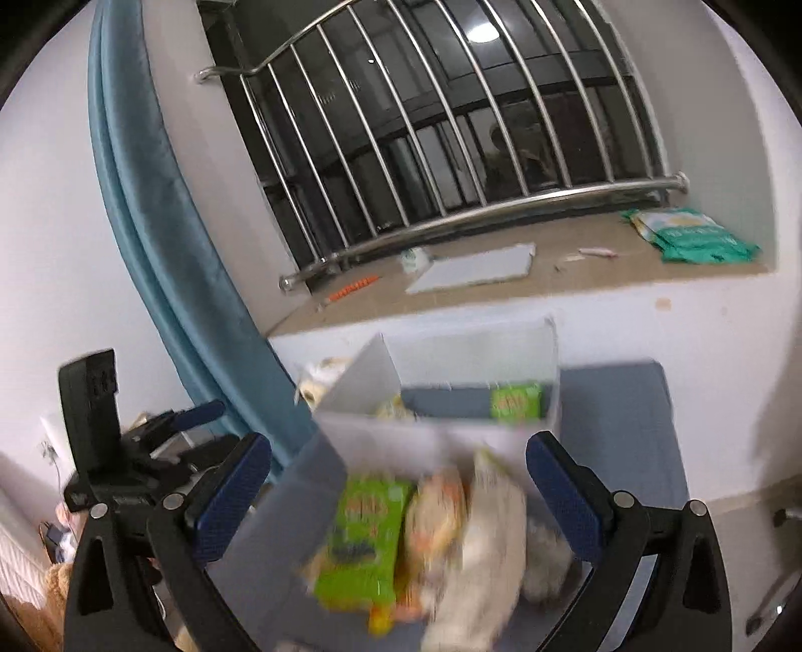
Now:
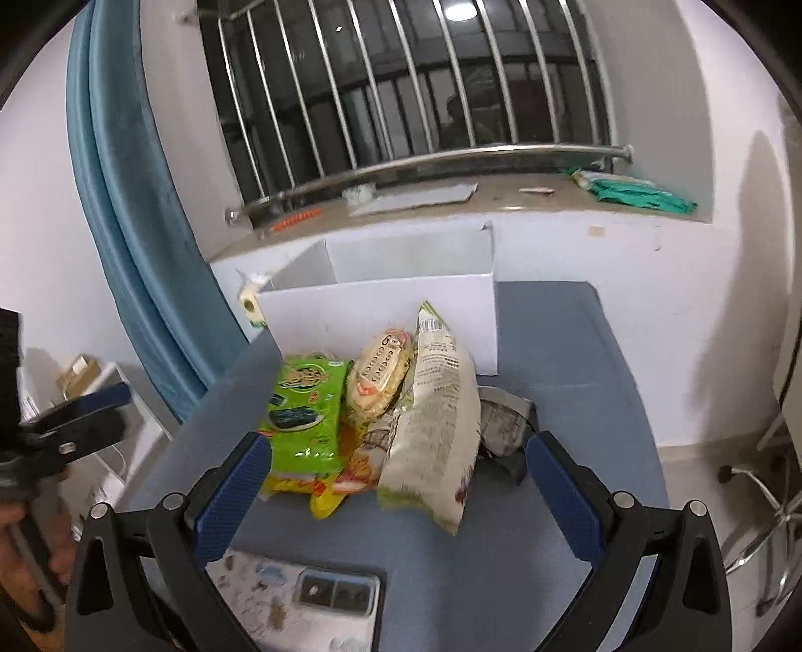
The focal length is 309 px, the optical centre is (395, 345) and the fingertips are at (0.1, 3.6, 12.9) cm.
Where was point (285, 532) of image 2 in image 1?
[342, 640]
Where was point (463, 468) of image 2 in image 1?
[501, 621]
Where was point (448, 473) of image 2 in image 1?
[486, 632]
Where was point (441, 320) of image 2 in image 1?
[498, 465]
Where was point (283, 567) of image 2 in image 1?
out of view
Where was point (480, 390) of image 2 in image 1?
[527, 542]
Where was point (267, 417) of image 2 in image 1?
[330, 551]
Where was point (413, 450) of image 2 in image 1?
[456, 615]
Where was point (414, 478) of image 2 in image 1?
[455, 638]
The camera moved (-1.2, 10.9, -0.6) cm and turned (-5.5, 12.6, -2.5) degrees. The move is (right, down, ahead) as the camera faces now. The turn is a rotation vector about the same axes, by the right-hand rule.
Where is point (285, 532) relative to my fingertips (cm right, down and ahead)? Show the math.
Same point in image 1: (342, 640)
Lens distortion: too large to triangulate
Depth ~ 21.8 cm
Right of the camera ~ -9.4 cm
Down from the camera ~ 16.0 cm
Offset = (right, down, depth) - fingertips = (-9.4, 16.0, 21.8) - (0.1, 3.6, 12.9) = (-9.5, 12.4, 8.9) cm
Would the fingertips close on that exact spot? no
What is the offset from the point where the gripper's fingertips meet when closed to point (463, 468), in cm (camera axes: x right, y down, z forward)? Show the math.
Same point in image 1: (501, 621)
Lens distortion: too large to triangulate
Depth ~ 17.4 cm
Right of the camera ~ 4.2 cm
Down from the camera ~ 7.4 cm
Offset = (right, down, depth) - fingertips = (4.2, 7.4, 17.4) - (0.1, 3.6, 12.9) = (4.1, 3.8, 4.5) cm
Would the fingertips close on that exact spot? no
